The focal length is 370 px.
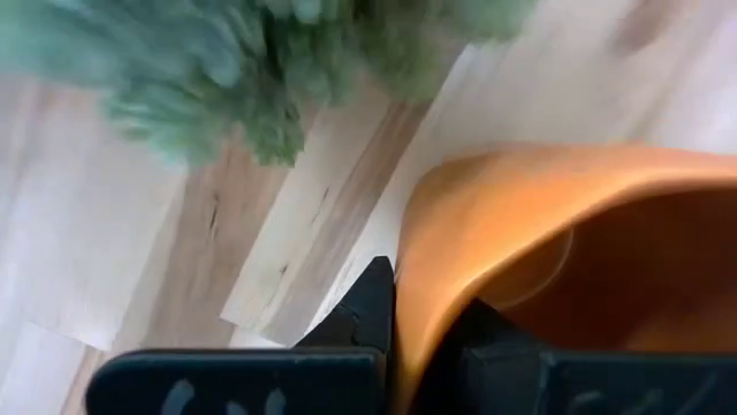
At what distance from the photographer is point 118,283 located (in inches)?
7.30

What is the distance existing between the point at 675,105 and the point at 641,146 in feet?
0.076

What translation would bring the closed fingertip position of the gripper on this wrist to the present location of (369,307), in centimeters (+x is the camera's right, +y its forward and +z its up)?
(-1.0, -3.6, 0.0)

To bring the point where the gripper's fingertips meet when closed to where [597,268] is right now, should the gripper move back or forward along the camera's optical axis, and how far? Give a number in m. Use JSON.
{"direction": "forward", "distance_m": 0.027}

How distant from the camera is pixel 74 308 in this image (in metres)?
0.188

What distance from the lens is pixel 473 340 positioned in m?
0.062

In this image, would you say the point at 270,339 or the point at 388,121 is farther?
the point at 270,339

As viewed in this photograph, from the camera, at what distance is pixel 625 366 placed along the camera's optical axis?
0.036 metres

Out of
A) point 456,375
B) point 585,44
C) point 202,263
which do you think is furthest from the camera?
point 202,263

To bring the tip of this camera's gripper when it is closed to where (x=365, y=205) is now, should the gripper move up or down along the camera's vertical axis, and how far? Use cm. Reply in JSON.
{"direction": "up", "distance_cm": 2.1}

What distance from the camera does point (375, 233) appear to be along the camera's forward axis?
182 mm

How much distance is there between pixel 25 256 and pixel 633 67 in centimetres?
29.9

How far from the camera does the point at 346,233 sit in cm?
18.2

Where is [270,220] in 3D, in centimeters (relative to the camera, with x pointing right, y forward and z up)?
(-4.8, 17.9, -0.5)

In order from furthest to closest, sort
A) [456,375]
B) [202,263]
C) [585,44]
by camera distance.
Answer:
1. [202,263]
2. [585,44]
3. [456,375]

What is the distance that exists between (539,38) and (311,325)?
0.174m

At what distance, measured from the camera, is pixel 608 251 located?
13.3 cm

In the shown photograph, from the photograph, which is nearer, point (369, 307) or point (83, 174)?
point (369, 307)

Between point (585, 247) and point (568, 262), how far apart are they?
1.1cm

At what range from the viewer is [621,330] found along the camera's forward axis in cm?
12.4

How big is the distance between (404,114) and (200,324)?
148mm

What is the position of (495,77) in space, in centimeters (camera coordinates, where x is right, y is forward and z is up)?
(5.5, 16.5, 5.9)

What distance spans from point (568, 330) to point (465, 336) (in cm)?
9.3

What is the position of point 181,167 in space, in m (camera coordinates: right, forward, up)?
(-0.087, 0.171, 0.020)

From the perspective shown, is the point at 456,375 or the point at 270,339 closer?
the point at 456,375

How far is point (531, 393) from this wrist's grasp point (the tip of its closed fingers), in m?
0.068

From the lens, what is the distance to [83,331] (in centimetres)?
19.2
